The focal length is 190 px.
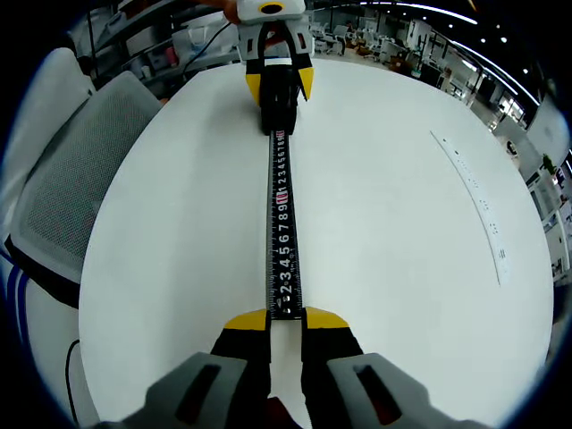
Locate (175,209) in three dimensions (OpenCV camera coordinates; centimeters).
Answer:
(-12.2, -1.3, 17.7)

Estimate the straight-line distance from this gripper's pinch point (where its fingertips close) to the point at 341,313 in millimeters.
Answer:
39

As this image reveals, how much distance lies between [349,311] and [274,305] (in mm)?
59

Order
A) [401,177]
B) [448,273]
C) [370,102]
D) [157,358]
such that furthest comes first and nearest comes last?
[370,102], [401,177], [448,273], [157,358]

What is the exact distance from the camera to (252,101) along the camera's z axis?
28.2 centimetres

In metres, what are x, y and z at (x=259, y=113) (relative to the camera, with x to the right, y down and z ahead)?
(-0.046, -0.167, 0.258)

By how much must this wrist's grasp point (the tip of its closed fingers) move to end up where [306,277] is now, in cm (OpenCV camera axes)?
(0.9, -1.7, 2.0)

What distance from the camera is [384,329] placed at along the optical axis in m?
0.122

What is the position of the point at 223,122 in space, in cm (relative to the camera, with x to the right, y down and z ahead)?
(-10.0, -15.1, 25.0)

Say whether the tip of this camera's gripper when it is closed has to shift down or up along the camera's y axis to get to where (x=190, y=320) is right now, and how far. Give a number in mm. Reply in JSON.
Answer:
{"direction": "down", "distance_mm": 21}

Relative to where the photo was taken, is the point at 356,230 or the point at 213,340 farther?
the point at 356,230

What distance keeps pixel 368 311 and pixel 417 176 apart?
0.180 metres

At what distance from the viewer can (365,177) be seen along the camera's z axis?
19.5 centimetres

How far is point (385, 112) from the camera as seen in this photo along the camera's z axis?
27.6 centimetres

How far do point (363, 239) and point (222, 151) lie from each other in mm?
191

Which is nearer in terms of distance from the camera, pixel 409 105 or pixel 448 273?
pixel 448 273

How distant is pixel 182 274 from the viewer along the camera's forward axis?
0.145 meters

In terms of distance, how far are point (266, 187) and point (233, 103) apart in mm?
217

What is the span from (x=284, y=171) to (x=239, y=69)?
18.77 inches

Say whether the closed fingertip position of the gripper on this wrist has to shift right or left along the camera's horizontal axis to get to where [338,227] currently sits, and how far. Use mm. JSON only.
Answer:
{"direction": "right", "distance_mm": 40}

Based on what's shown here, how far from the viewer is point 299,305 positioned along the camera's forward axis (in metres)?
0.123

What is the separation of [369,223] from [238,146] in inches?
7.03

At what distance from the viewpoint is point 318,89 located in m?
0.308

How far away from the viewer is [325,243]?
15.9 cm

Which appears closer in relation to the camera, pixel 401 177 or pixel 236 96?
pixel 401 177

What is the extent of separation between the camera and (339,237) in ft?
0.530

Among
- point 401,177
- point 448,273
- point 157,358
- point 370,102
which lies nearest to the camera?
point 157,358
